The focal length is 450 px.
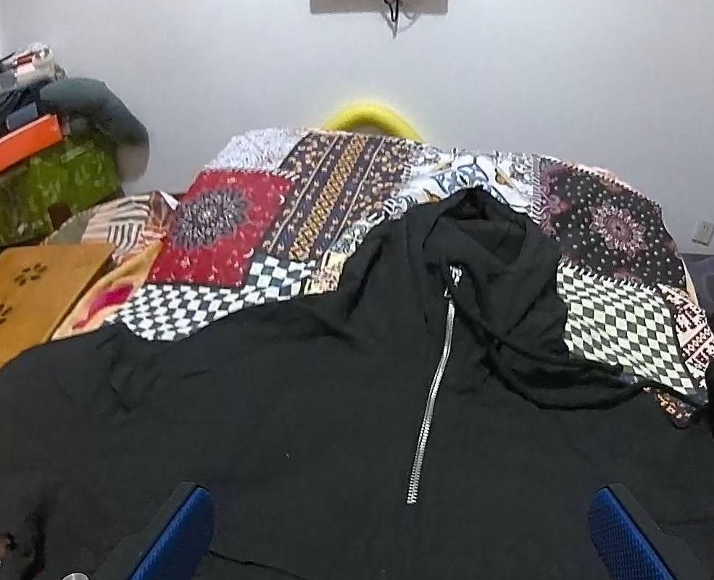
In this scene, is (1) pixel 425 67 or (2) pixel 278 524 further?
(1) pixel 425 67

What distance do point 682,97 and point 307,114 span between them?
1246 millimetres

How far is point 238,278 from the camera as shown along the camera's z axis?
0.515 meters

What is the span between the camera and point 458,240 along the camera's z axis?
434 millimetres

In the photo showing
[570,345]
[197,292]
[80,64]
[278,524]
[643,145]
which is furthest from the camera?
[80,64]

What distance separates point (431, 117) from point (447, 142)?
3.87 inches

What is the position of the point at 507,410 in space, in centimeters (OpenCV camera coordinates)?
(11.4, 9.0, 31.7)

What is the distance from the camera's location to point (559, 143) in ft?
4.281

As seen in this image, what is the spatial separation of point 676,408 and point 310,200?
0.517 m

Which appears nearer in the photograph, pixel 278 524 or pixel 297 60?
pixel 278 524

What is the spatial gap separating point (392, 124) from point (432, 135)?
0.439 ft

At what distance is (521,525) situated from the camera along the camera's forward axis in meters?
0.232

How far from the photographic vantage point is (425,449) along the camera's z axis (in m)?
0.286

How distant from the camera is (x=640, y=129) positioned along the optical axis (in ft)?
3.919

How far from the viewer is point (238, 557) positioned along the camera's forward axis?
8.50 inches

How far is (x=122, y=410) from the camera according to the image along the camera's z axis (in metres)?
0.308

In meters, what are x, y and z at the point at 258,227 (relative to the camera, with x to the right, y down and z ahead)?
(-0.127, -0.084, 0.570)

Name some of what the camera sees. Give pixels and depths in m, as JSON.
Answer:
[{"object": "black hoodie", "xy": [412, 465], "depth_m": 0.275}, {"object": "bed", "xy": [623, 313], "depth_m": 0.456}]
